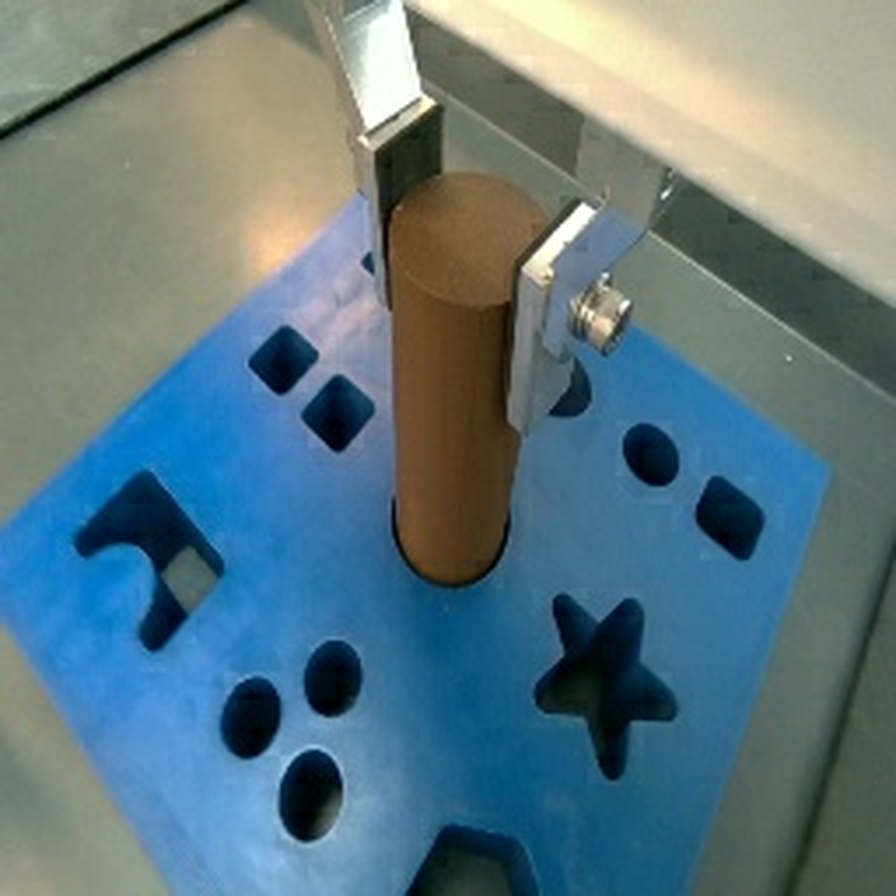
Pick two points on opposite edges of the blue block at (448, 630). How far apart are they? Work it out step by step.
True size ≈ 23.9 cm
Endpoints: (79, 459), (731, 761)
Apparent size = sqrt((731 - 79)^2 + (761 - 459)^2) = 719 px
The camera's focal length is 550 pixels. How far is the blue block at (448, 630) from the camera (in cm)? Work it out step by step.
Distance = focal length * true size / apparent size = 550 * 23.9 / 719 = 18.3 cm
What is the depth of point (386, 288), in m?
0.143
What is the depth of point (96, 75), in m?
0.397
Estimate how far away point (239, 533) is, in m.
0.194
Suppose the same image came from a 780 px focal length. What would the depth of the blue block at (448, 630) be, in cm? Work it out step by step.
Distance = focal length * true size / apparent size = 780 * 23.9 / 719 = 25.9 cm
